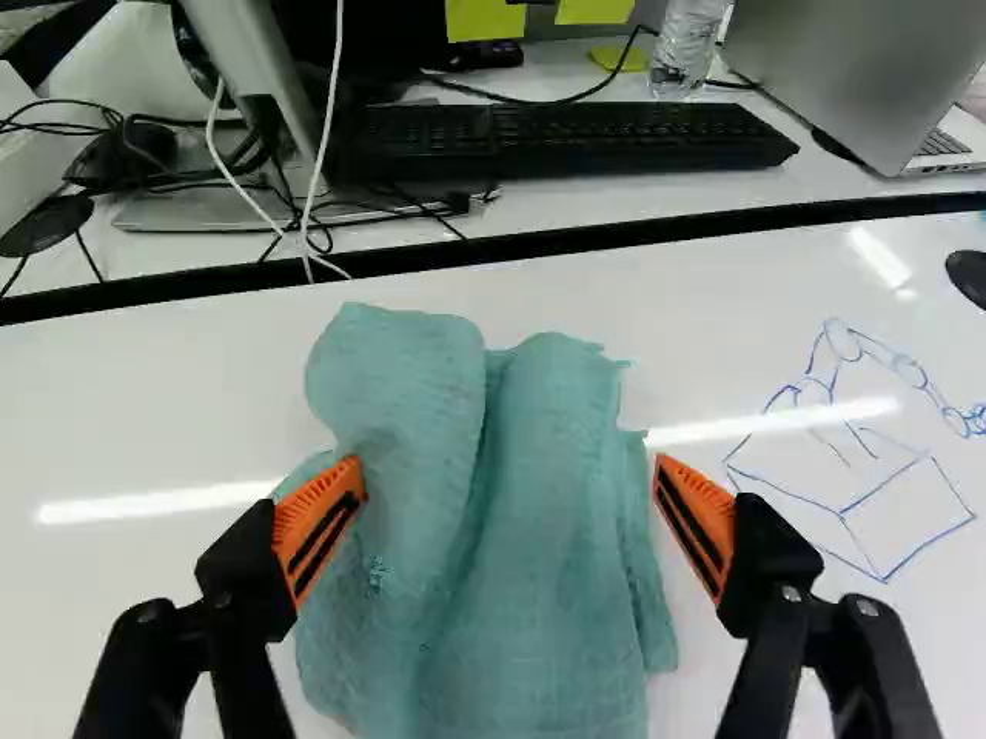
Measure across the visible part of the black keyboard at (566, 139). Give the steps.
Real span ~ 42.3 cm
Edge pixels: (337, 144), (782, 135)
Apparent span = sqrt((782 - 337)**2 + (144 - 135)**2) = 445 px
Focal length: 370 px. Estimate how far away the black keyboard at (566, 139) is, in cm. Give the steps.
Depth = focal length * real span / apparent span = 370 * 42.3 / 445 = 35.2 cm
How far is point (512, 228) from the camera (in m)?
0.32
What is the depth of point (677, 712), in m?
0.15
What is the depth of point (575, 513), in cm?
17.5
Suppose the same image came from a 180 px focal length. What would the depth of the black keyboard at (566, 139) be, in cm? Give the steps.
Depth = focal length * real span / apparent span = 180 * 42.3 / 445 = 17.1 cm
